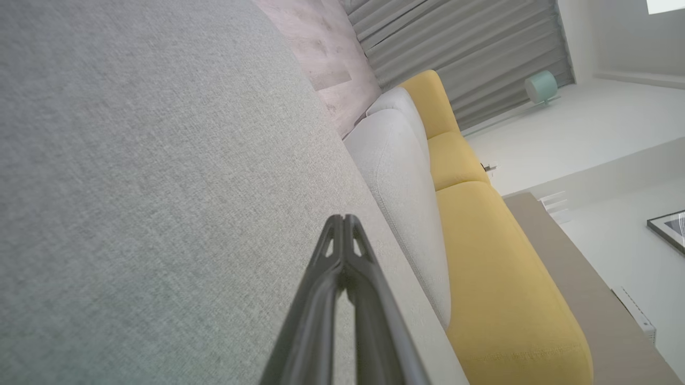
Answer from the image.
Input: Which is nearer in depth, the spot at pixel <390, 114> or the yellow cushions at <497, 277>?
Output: the yellow cushions at <497, 277>
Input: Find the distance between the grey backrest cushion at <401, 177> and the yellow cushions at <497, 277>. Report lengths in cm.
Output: 52.8 cm
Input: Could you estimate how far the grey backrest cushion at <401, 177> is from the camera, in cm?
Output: 75.0 cm
